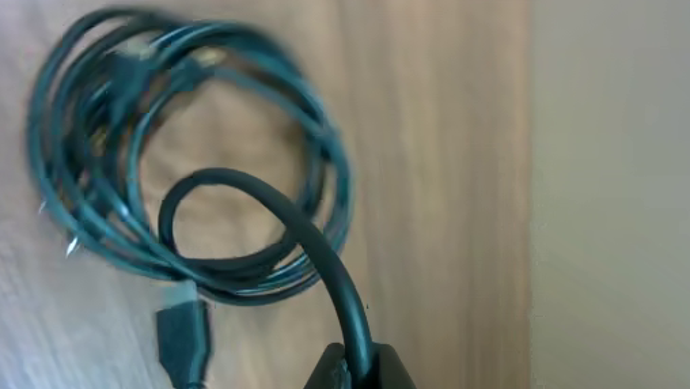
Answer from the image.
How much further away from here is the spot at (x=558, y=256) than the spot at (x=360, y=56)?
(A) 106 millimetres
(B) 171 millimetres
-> B
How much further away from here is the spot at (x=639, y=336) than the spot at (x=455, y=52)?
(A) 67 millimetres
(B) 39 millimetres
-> A
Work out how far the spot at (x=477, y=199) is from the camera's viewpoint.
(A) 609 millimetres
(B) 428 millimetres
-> B
